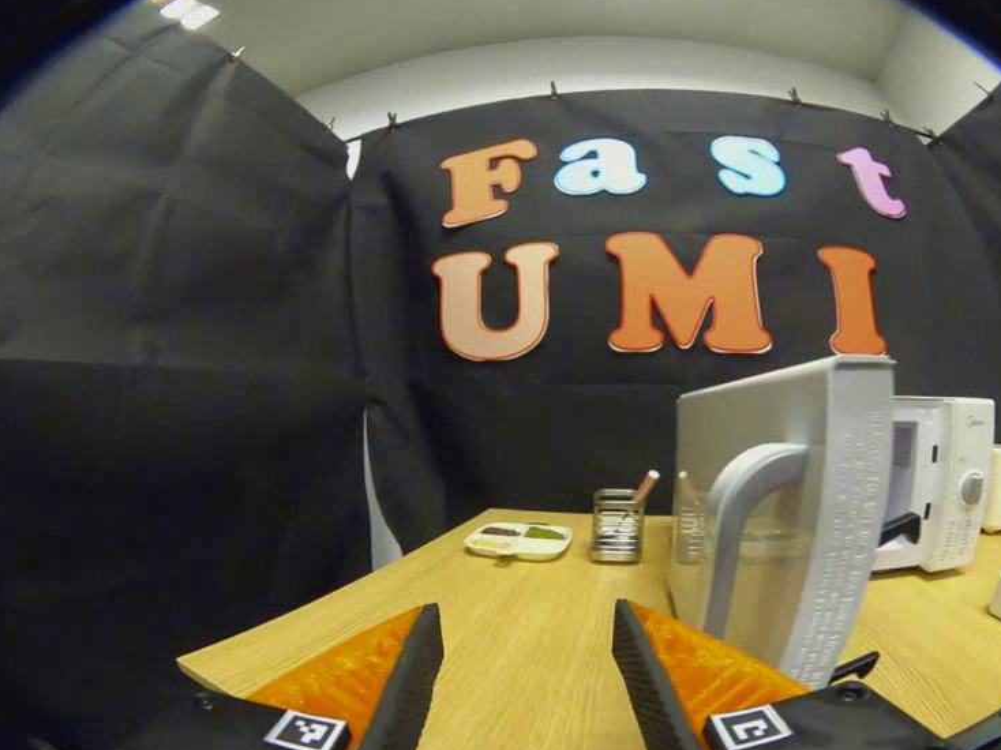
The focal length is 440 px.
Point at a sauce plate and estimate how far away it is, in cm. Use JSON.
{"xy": [518, 540], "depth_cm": 67.0}
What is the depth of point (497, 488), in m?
1.039
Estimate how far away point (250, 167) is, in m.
0.689
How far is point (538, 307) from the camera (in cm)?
95.1
